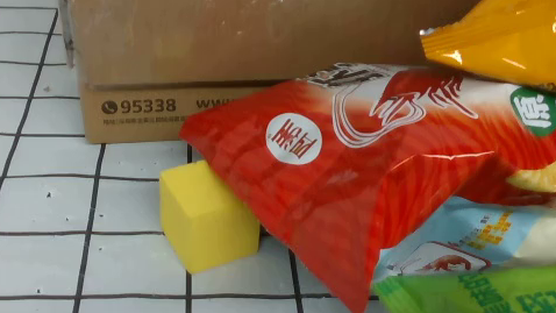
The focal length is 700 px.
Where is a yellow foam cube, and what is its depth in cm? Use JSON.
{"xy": [206, 213], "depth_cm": 30.2}
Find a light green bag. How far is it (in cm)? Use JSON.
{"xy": [494, 303], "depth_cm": 26.3}
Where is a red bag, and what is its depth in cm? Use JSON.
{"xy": [366, 163], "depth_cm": 24.5}
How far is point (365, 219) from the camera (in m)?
0.232
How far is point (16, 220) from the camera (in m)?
0.358
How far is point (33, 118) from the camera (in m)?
0.430
